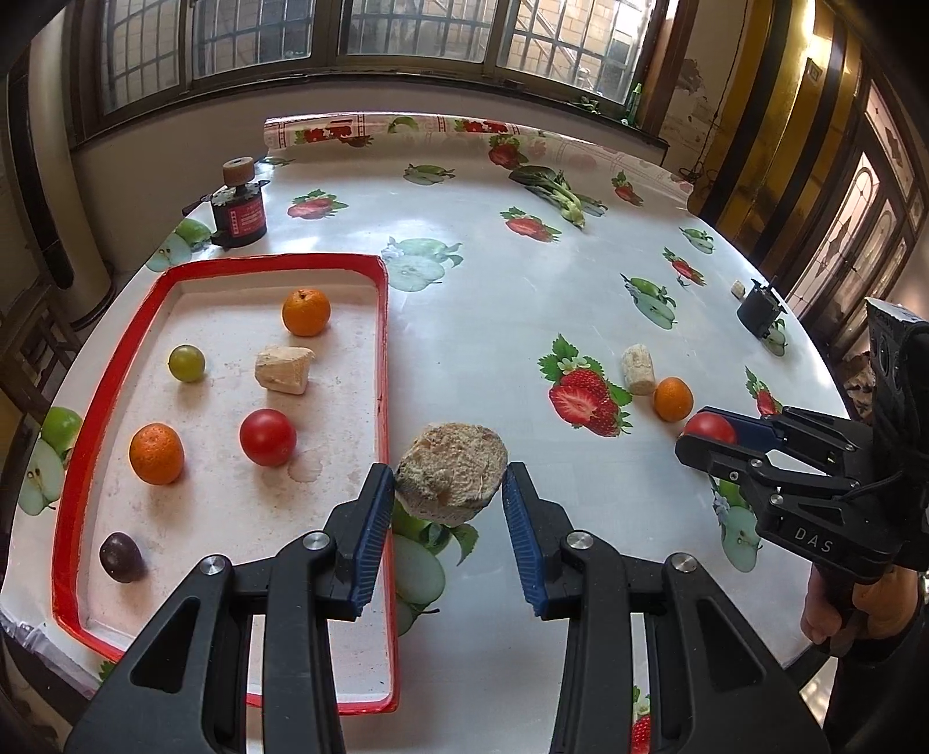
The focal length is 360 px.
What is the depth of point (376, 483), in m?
0.105
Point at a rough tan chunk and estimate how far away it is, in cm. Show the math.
Location: (450, 475)
Endpoints: (400, 459), (499, 485)
Size in the image = √((499 - 400)² + (485 - 459)²) = 102 px
Actual size ≈ 3.3 cm
Depth = focal length · actual size / size in the image = 360 · 3.3 / 102 = 11.6 cm
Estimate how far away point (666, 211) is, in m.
0.599
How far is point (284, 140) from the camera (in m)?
0.408
